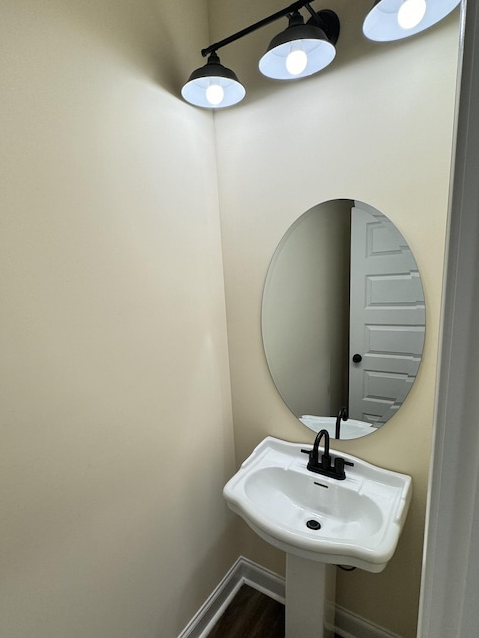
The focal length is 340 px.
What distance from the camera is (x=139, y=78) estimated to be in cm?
114

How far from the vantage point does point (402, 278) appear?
3.98 ft

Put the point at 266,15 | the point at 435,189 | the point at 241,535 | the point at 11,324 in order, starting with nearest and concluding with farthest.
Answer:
the point at 11,324, the point at 435,189, the point at 266,15, the point at 241,535

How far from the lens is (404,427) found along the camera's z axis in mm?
1241

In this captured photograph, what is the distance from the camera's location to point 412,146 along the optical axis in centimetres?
114

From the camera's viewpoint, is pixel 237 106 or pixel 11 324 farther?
pixel 237 106

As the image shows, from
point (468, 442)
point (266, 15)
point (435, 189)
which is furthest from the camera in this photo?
point (266, 15)

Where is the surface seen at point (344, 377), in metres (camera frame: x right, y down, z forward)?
(0.41, 0.24, 1.36)

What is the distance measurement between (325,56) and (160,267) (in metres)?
0.85

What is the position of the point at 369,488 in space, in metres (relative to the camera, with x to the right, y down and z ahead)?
(0.48, 0.64, 1.25)

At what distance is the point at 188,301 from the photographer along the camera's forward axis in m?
1.35

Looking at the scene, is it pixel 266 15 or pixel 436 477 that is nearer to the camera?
pixel 436 477

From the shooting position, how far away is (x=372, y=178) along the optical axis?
4.01ft

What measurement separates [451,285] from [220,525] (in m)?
1.59

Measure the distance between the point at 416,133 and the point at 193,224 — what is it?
798 millimetres

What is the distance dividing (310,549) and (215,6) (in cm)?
202

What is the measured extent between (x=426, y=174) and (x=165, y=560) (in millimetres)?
1642

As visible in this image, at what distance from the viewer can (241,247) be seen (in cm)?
151

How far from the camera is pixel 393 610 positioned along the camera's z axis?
1325 millimetres

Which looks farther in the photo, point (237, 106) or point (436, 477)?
point (237, 106)

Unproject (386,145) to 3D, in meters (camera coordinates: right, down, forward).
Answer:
(0.47, -0.56, 1.19)

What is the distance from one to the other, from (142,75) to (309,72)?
55cm

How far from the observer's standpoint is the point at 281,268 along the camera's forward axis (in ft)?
4.73
